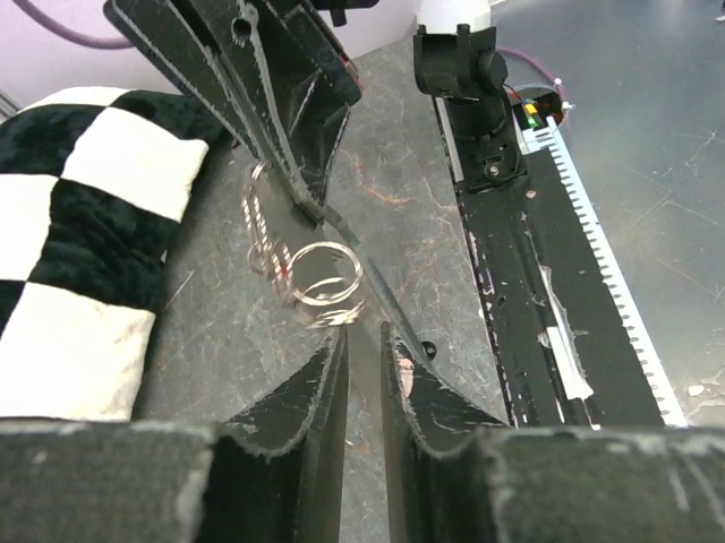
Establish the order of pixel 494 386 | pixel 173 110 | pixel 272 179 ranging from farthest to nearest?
pixel 173 110 → pixel 494 386 → pixel 272 179

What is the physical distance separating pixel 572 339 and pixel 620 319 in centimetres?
4.5

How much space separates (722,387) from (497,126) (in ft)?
1.155

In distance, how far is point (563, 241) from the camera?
1.603ft

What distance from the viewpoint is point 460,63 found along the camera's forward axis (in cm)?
48.5

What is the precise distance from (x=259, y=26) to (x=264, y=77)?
35 mm

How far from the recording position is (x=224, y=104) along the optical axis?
201 mm

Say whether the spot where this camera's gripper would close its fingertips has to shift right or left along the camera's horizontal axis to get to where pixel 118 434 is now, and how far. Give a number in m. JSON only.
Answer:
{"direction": "left", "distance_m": 0.017}

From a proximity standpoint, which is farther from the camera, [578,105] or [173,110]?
[173,110]

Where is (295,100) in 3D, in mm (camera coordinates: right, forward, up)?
(-30, 220, 77)

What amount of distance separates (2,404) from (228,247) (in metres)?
0.309

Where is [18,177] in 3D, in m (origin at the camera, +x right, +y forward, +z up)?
(-0.418, 0.595, 0.115)

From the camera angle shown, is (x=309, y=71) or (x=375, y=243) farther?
(x=375, y=243)

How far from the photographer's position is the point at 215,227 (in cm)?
70.7

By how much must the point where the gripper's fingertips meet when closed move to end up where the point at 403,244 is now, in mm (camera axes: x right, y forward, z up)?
(48, 418, 50)

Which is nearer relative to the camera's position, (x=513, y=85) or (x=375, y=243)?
(x=375, y=243)

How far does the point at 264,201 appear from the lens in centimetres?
17.7

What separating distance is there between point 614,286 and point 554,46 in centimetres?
36.8

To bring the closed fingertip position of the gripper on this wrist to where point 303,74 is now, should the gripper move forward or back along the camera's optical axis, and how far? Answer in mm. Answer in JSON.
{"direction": "forward", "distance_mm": 79}

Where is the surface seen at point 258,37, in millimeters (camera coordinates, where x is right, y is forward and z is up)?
(-41, 196, 94)

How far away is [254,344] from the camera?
22.50 inches

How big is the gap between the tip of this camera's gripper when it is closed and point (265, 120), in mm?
98

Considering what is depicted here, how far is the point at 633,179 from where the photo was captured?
1.631 feet

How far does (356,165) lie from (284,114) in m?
0.466

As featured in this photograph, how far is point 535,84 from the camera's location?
0.619 metres

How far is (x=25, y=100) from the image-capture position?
2.882 ft

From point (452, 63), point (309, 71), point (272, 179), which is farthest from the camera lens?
point (452, 63)
